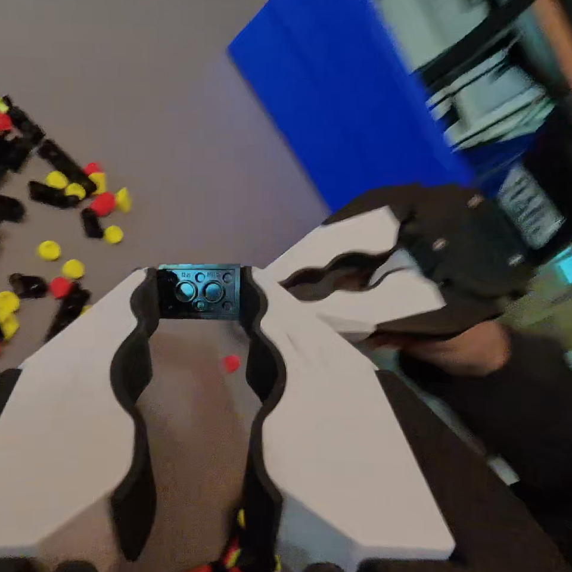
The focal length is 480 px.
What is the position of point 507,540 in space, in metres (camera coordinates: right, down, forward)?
(0.029, 0.035, 0.068)

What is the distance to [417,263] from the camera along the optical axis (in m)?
0.28

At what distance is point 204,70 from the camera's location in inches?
15.11

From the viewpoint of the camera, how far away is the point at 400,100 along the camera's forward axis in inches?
16.50

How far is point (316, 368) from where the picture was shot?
0.315 feet

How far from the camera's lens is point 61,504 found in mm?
62

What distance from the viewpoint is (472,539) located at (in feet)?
0.22

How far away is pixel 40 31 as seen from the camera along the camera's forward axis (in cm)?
23.5

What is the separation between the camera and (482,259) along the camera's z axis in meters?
0.28

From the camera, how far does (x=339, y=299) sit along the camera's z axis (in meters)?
0.24
